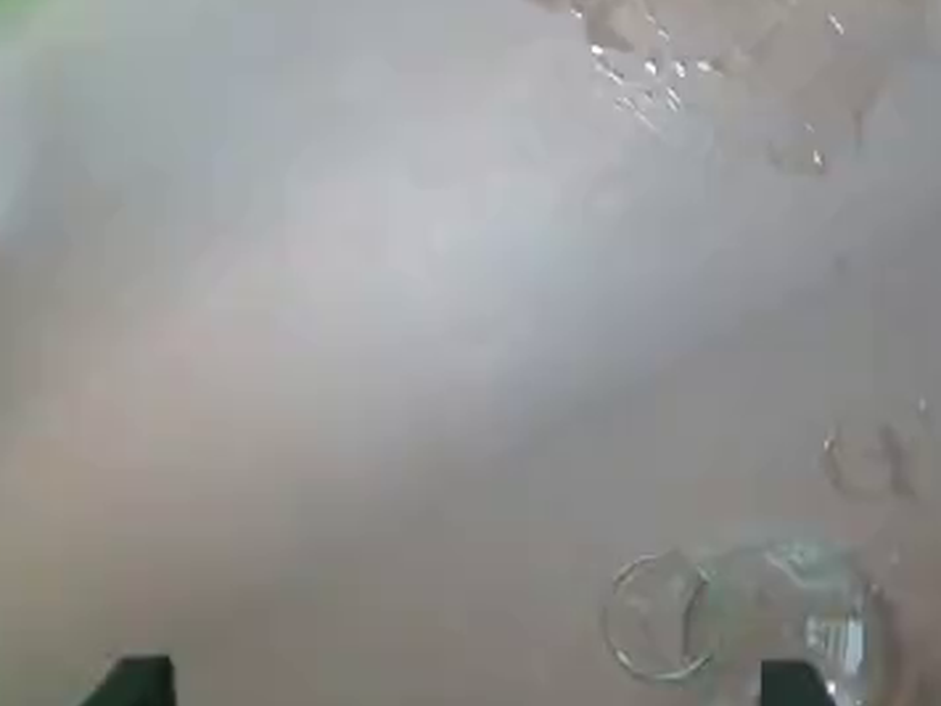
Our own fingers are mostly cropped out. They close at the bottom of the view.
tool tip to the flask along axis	25 cm
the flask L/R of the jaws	Right
